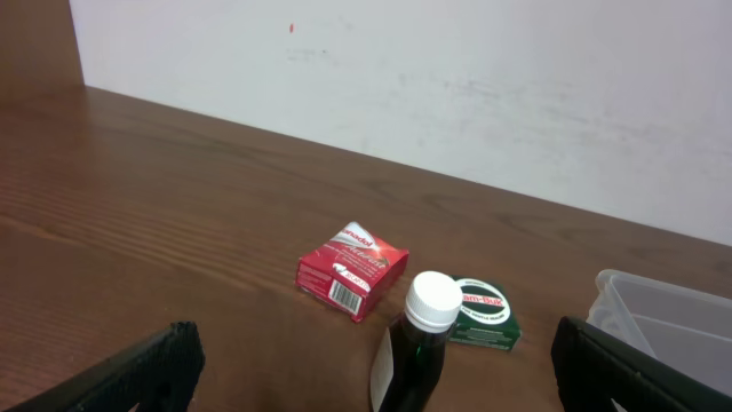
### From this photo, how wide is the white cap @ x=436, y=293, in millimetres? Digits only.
28

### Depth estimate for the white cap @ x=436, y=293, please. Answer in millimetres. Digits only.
204

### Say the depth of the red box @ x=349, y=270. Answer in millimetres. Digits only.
318

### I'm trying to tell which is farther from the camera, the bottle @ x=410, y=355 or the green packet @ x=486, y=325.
green packet

